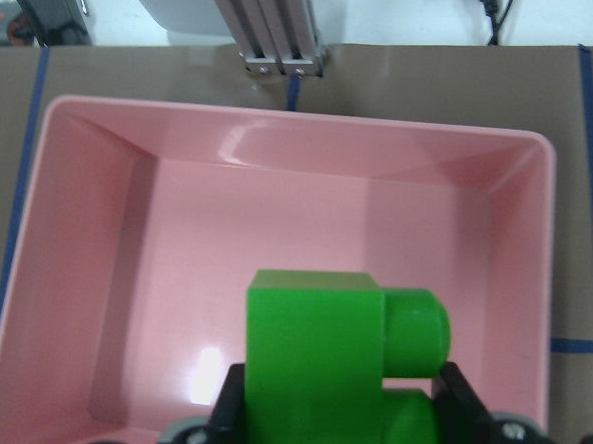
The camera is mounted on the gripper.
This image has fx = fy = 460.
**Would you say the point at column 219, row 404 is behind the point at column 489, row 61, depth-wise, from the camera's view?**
no

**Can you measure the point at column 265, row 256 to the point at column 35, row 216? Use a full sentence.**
The real-world distance between the point at column 265, row 256 and the point at column 35, row 216 is approximately 0.166 meters.

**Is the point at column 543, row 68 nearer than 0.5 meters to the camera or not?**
yes

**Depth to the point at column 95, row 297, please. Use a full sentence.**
The z-distance from the camera to the point at column 95, row 297 is 0.379 meters.

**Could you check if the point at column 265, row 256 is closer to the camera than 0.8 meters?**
yes

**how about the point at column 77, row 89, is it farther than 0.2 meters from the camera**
yes

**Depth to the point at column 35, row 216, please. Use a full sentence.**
The distance from the camera to the point at column 35, row 216 is 0.311 meters.

